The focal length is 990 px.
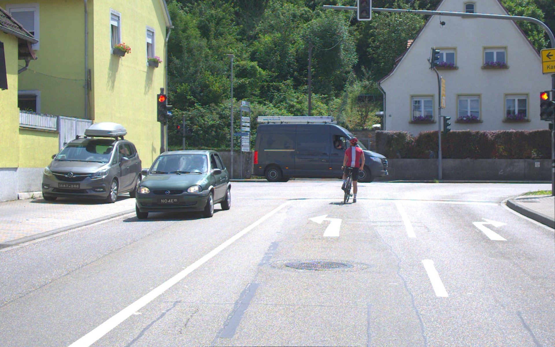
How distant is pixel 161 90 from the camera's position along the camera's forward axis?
36875mm

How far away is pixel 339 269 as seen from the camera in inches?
483

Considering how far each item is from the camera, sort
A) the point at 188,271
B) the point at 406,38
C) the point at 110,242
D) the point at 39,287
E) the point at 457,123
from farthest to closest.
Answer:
1. the point at 406,38
2. the point at 457,123
3. the point at 110,242
4. the point at 188,271
5. the point at 39,287

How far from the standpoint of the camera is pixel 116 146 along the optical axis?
2679 centimetres

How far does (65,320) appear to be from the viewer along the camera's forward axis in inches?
349

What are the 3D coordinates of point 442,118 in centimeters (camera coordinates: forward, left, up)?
(5535, -935, 288)

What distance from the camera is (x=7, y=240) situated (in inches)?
614

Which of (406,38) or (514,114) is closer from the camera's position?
(514,114)

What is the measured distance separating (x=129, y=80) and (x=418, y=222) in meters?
16.2

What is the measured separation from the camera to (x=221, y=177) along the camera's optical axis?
21303mm

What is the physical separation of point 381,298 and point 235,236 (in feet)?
21.4

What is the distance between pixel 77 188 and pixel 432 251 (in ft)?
41.2

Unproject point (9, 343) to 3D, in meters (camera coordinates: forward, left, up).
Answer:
(7.81, 2.10, -1.36)

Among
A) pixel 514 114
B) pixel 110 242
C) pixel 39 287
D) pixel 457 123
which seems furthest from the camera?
pixel 514 114

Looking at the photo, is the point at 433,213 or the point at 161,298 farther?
the point at 433,213

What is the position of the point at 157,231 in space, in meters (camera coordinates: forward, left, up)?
(17.34, 2.07, -1.07)

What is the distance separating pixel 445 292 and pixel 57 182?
16.0m

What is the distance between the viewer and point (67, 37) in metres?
31.2

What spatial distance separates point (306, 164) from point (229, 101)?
50.7 feet

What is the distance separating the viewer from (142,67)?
34586 millimetres

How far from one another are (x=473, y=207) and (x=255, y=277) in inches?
547

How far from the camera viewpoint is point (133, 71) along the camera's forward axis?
33659 millimetres

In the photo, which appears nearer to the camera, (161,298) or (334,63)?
(161,298)
